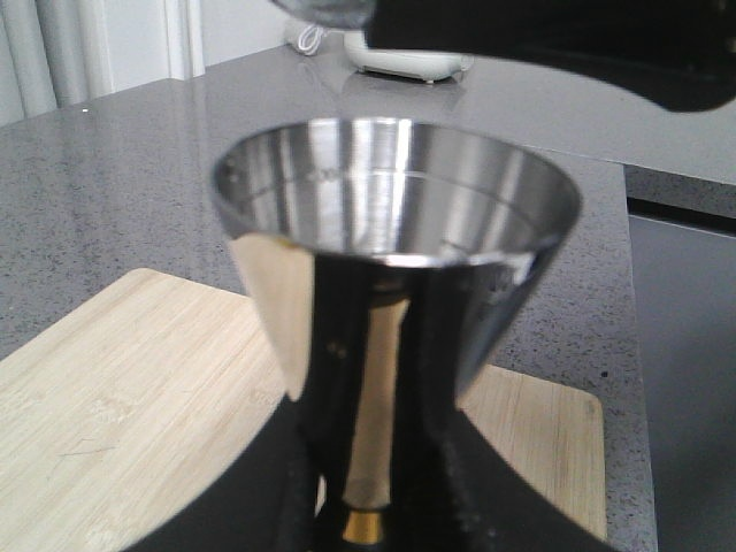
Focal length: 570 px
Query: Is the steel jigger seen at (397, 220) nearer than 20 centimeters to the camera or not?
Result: Yes
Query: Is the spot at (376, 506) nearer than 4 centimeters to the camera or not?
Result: No
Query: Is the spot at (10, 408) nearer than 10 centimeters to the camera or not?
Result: No
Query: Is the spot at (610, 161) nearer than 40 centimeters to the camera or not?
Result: No
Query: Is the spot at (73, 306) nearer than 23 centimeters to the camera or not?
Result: No
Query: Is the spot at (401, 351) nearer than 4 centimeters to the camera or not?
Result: No
